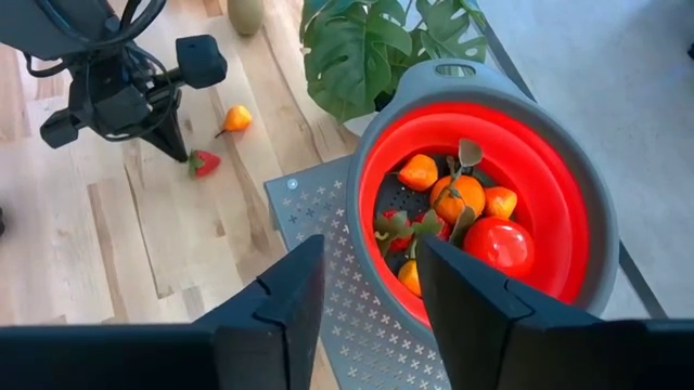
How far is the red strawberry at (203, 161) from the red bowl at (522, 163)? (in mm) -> It's about 346 mm.
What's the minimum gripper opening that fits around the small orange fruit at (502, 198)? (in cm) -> Approximately 2.7 cm.
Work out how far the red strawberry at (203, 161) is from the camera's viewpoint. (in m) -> The camera is 0.427 m from the red strawberry at (203, 161).
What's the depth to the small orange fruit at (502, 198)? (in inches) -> Approximately 11.9 in.
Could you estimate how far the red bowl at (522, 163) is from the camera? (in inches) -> Depth: 11.8 in.
